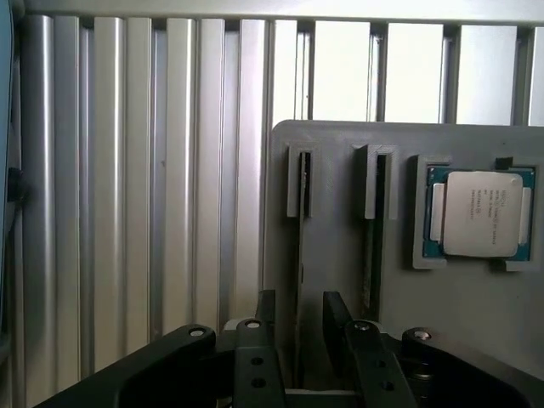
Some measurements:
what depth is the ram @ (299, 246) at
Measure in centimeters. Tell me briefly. From where the picture was taken, the ram @ (299, 246) is about 17.2 centimeters away.
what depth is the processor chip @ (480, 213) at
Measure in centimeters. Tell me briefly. From where the picture was taken, the processor chip @ (480, 213) is about 16.3 centimeters away.
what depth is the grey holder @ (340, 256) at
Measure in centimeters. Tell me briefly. From where the picture was taken, the grey holder @ (340, 256) is about 17.9 centimeters away.
